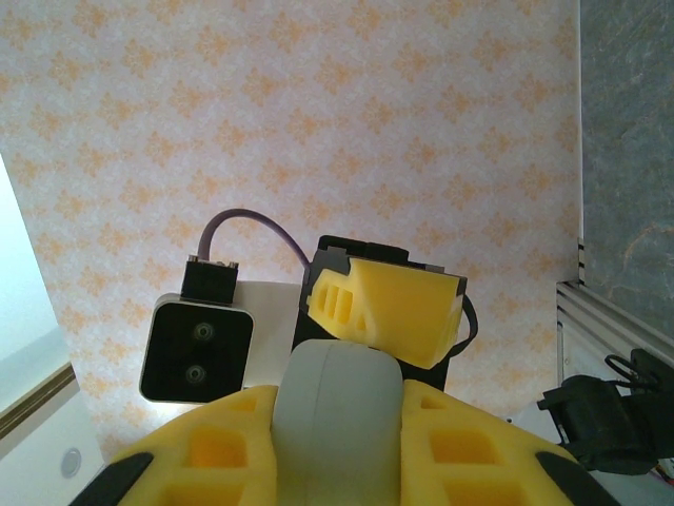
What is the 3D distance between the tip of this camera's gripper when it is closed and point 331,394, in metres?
0.02

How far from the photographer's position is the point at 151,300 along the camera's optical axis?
2.497ft

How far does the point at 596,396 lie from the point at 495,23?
0.54 meters

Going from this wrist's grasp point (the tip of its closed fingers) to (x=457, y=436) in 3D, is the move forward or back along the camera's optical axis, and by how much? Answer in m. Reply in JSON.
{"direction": "back", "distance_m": 0.026}

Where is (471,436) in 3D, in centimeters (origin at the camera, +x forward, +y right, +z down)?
(6.7, 2.1, 3.1)

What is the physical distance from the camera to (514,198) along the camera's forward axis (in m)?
0.69

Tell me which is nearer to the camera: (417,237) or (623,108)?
(623,108)

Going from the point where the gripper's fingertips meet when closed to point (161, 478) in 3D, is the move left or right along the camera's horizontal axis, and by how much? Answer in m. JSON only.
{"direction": "left", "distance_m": 0.025}

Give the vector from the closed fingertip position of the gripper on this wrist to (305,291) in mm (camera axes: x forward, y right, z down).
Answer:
(79, -15, -18)

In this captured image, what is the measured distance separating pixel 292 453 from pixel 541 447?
0.04 metres

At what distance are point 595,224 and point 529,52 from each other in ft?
0.94

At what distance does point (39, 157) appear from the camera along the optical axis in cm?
70.8

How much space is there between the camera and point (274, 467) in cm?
6.1

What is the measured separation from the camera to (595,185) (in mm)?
561

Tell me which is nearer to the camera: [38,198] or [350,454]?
[350,454]

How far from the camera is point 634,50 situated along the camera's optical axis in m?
0.45

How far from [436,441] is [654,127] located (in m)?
0.51

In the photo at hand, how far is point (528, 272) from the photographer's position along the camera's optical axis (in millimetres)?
721

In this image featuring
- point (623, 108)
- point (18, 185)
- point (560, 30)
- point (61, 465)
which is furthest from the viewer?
point (61, 465)

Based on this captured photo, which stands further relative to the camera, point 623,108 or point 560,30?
point 560,30

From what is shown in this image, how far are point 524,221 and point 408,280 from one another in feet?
2.17

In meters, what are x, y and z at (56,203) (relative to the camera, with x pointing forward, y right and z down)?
(0.727, -0.508, -0.081)

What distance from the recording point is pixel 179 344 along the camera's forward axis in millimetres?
167

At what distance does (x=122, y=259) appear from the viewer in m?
0.74

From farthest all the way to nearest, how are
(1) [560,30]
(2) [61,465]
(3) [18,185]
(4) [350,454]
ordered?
1. (2) [61,465]
2. (3) [18,185]
3. (1) [560,30]
4. (4) [350,454]

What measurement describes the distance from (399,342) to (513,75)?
0.67 metres

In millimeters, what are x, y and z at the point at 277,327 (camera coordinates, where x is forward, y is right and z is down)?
(194, -30, 37)
